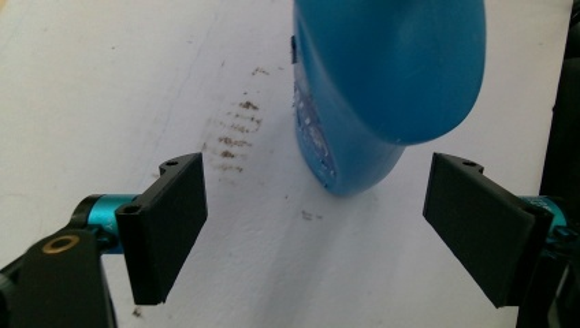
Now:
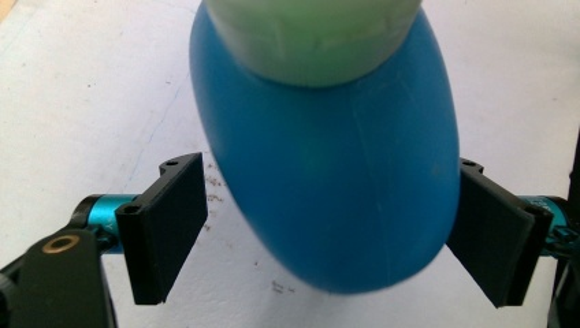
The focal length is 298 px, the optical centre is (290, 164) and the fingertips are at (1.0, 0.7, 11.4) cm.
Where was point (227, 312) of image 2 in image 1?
[264, 239]
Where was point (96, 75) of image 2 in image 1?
[119, 37]
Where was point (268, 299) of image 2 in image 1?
[299, 226]
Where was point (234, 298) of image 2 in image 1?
[269, 227]
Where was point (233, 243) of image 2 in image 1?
[264, 181]
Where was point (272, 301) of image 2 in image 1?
[302, 227]
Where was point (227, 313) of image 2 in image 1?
[264, 240]
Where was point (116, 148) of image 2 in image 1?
[147, 104]
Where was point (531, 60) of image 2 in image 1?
[521, 10]
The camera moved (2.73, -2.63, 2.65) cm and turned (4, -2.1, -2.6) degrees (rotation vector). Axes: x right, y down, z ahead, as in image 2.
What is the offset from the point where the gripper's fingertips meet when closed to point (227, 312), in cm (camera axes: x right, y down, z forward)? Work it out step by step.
Same point in image 1: (264, 239)
Lens distortion: small
With the camera's turn undone = (264, 239) rotated by (-4, 2.1, 2.6) degrees = (271, 260)
Parallax in y = 260 − 312 = -52 px
Pixels from centre = 260 − 164 = 96 px
Depth = (focal length × move down − pixels from centre × move ahead) ÷ parallax = (298 × (-2.63) − 96 × 2.65) ÷ (-52) = (-783.74 − 254.4) ÷ (-52) = -1038.14 ÷ (-52) = 20.0 cm
Right of the camera = (x − centre x) × depth ÷ focal length = (227 − 290) × 20.0 ÷ 298 = -4.2 cm
Down from the camera = (y − centre y) × depth ÷ focal length = (312 − 164) × 20.0 ÷ 298 = 9.9 cm
From the fingertips = (right, down, depth) − fingertips = (-4.2, 9.9, 20.0) − (1.0, 0.7, 11.4) = (-5.2, 9.2, 8.6) cm
Would closing now pinch that exact spot? no
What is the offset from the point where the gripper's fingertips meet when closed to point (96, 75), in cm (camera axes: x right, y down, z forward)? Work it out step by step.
Same point in image 1: (119, 37)
Lens distortion: small
With the camera's turn undone = (119, 37) rotated by (-4, 2.1, 2.6) degrees = (143, 56)
Parallax in x = 143 − 96 = 47 px
Pixels from centre = 143 − 290 = -147 px
Depth = (focal length × move right − pixels from centre × move ahead) ÷ parallax = (298 × 2.73 − (-147) × 2.65) ÷ 47 = (813.54 − (-389.55)) ÷ 47 = 1203.09 ÷ 47 = 25.6 cm
Right of the camera ≈ -16.9 cm
Down from the camera ≈ -7.6 cm
From the fingertips = (right, down, depth) − fingertips = (-16.9, -7.6, 25.6) − (1.0, 0.7, 11.4) = (-17.9, -8.3, 14.2) cm
Would closing now pinch that exact spot? no
